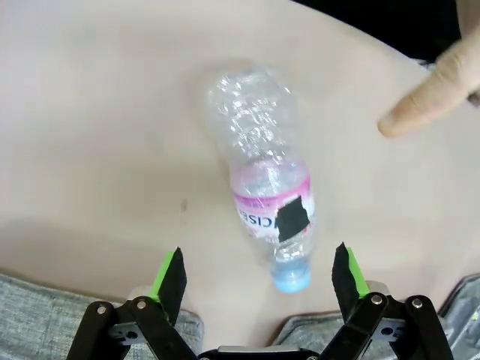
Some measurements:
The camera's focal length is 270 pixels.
Is the blue cap at [297, 281] more likely than the bottle at [253, 109] to fit entirely within the robot hand?
Answer:
yes
If told to leave out the wider object, which of the blue cap at [297, 281] or the bottle at [253, 109] would you keep?
Answer:
the blue cap
